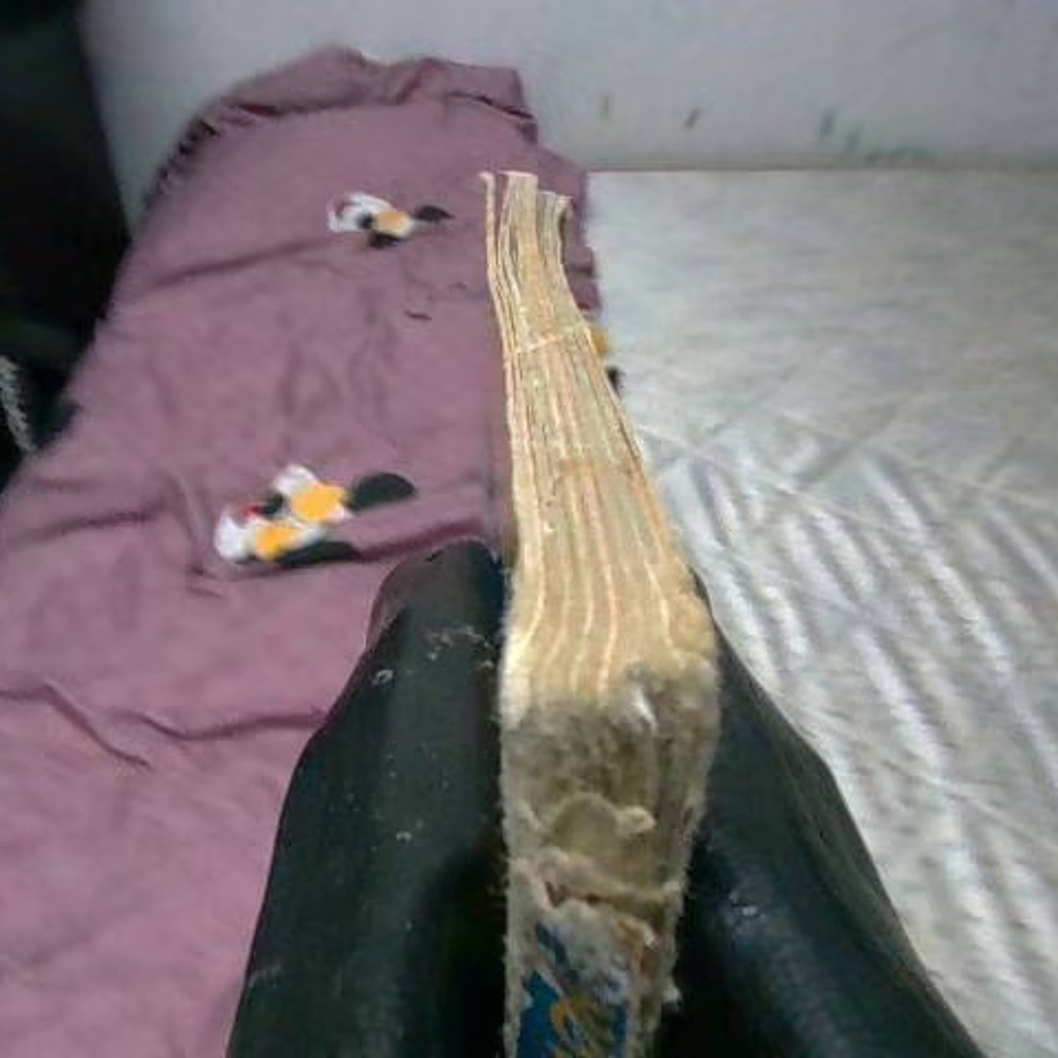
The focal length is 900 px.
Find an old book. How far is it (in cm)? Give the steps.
Pixel: (616, 616)
Endpoints: (507, 617), (707, 612)
Apparent span = √((707 − 507)² + (617 − 612)²) = 200 px
True span ≈ 1.4 cm
Distance = focal length × true span / apparent span = 900 × 1.4 / 200 = 6.3 cm
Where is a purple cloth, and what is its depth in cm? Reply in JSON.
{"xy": [34, 887], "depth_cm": 42.8}
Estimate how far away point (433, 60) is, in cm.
114.4
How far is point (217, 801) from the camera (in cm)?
46.4
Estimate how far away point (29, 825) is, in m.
0.455
